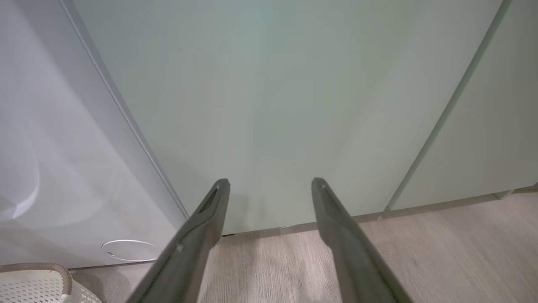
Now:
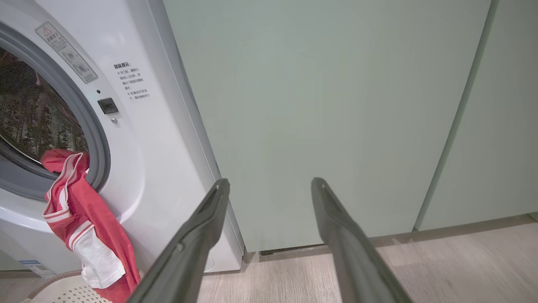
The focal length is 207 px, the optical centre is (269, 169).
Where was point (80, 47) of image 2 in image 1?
out of view
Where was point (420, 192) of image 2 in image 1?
[400, 171]
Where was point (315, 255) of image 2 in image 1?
[281, 235]
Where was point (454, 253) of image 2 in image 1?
[422, 231]
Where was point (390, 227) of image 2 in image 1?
[362, 208]
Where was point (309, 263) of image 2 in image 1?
[273, 244]
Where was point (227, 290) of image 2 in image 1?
hidden
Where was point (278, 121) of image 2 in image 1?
[228, 72]
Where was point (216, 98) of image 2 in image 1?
[121, 25]
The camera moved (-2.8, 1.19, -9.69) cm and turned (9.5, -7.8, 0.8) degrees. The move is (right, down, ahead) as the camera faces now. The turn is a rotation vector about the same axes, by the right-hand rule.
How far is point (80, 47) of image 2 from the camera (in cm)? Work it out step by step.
Same point in image 1: out of view, so can't triangulate
Estimated depth ≈ 25.2 cm
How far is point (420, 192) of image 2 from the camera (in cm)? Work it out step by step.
Same point in image 1: (400, 171)
Lens distortion: small
Corrected for the turn = (400, 171) rotated by (-9.5, 7.8, -0.8) degrees = (446, 206)
Disparity in x = 446 − 420 = 26 px
Pixels from centre = 446 − 269 = 177 px
Depth = (focal length × move right − pixels from centre × move ahead) / disparity = (207 × (-2.8) − 177 × (-9.69)) / 26 = (-579.6 − (-1715.13)) / 26 = 1135.53 / 26 = 43.7 cm
